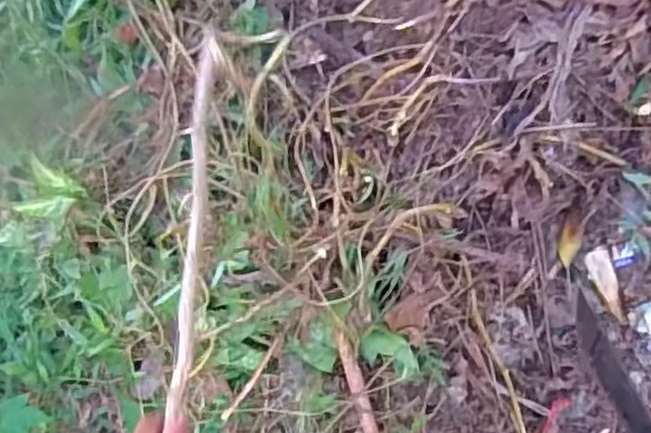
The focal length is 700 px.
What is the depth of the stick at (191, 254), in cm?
68.6
